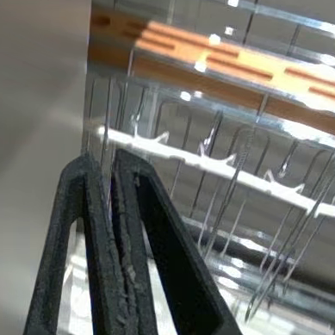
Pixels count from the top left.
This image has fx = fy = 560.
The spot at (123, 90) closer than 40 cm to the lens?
No
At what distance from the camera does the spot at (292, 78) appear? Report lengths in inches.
21.0 in
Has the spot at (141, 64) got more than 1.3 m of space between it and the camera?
No
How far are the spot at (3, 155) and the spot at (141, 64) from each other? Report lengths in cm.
27.5 cm
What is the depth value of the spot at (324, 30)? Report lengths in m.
0.688 m
